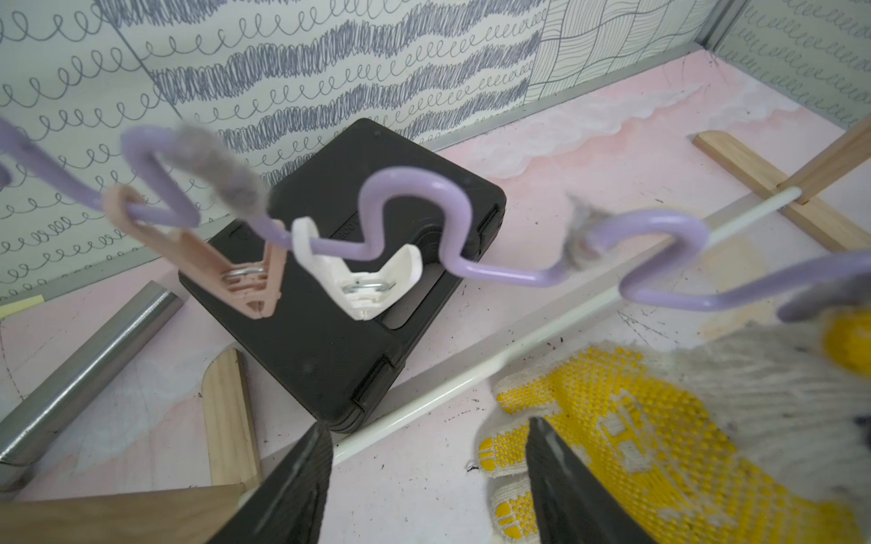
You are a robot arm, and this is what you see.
Input: What is the two-direction offset between the gripper axis and the white rod seen at (355, 443)?
Output: left by 5.3 cm; down by 11.7 cm
Input: Would moving the gripper 4.1 cm in its pointing direction leave it still before the white rod seen at (355, 443)?
Output: yes
